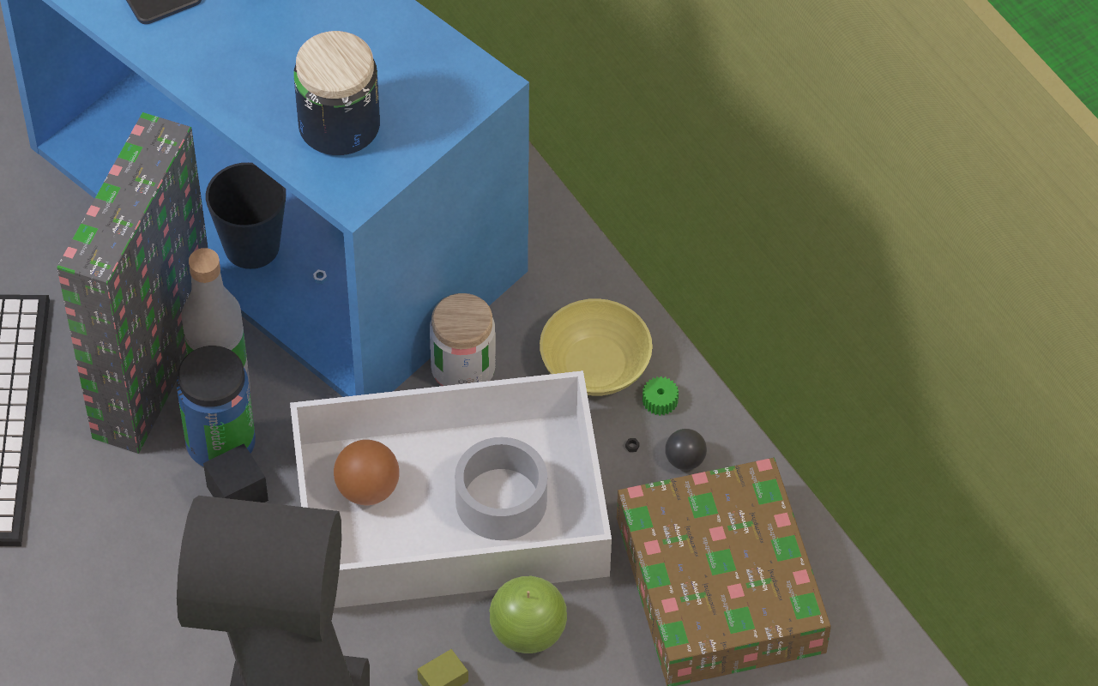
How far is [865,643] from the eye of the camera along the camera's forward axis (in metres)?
3.220

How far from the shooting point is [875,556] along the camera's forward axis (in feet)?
13.307

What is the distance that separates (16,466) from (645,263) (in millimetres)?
1204

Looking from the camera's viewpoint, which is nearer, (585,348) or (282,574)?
(282,574)

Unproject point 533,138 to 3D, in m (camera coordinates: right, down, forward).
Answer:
(-0.021, -0.280, 4.426)

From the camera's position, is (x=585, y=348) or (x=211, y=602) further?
(x=585, y=348)

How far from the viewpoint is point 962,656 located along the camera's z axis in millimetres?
3963

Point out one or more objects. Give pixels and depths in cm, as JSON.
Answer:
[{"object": "bowl", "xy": [597, 344], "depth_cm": 341.0}, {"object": "ball", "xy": [366, 472], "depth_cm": 324.9}]

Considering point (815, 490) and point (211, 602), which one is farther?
point (815, 490)

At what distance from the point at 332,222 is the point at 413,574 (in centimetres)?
36.4

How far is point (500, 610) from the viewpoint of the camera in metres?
3.169

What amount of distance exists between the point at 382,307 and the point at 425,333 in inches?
4.92

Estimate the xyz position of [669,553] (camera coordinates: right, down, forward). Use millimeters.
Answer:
(119, 209, 3210)

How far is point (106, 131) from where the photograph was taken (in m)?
3.548

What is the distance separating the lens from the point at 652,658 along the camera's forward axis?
320.9 centimetres

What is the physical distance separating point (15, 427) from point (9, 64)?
49.1 centimetres

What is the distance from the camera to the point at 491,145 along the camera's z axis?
3212 mm

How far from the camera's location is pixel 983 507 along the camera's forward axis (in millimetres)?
3701
